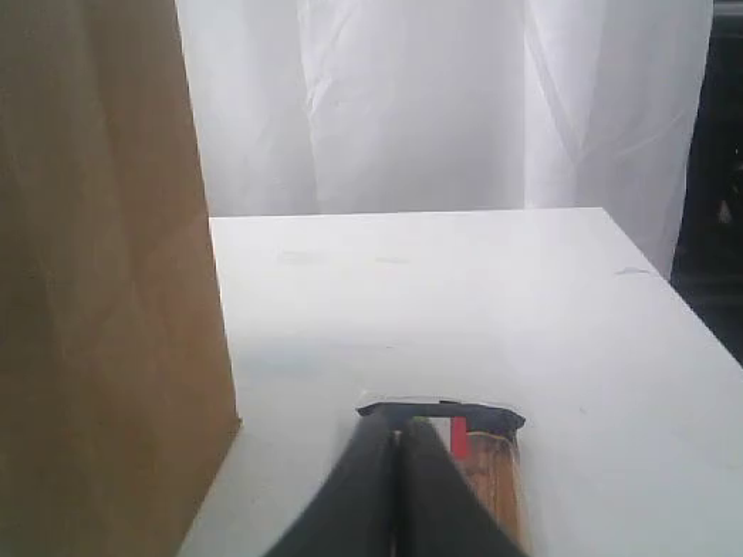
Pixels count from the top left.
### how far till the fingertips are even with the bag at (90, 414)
12.1 centimetres.

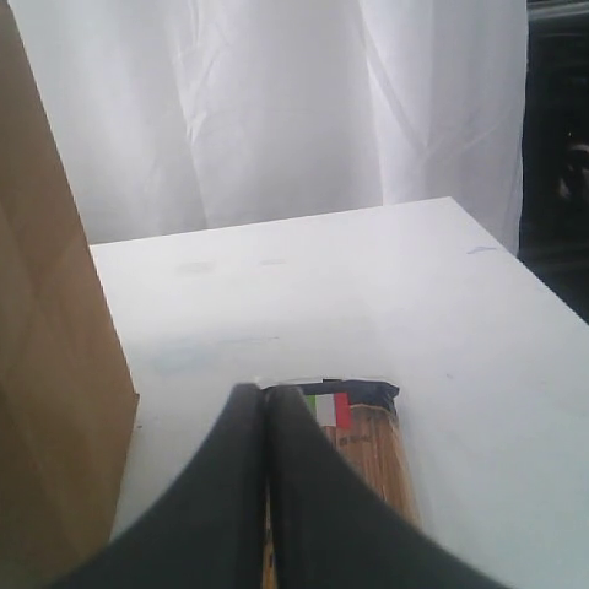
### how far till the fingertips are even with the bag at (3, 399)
10.8 centimetres.

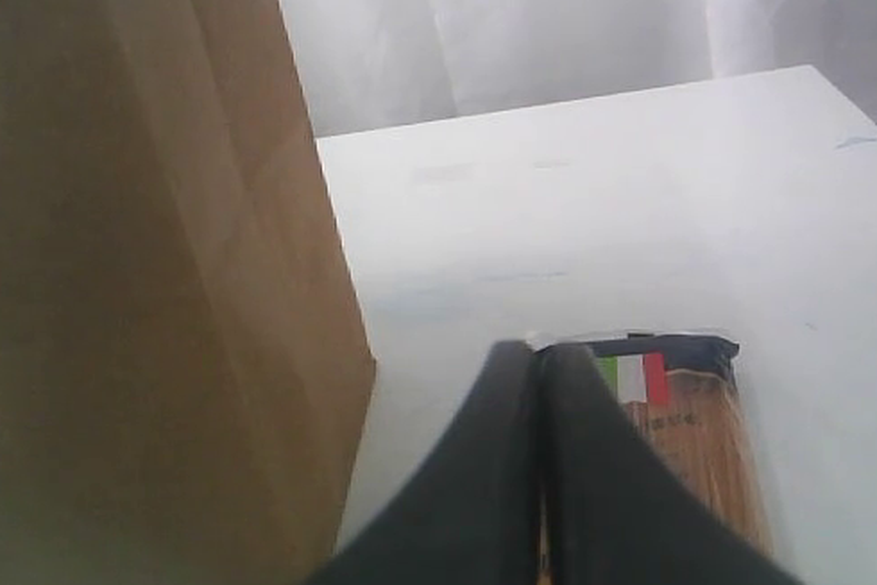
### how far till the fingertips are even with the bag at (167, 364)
12.9 centimetres.

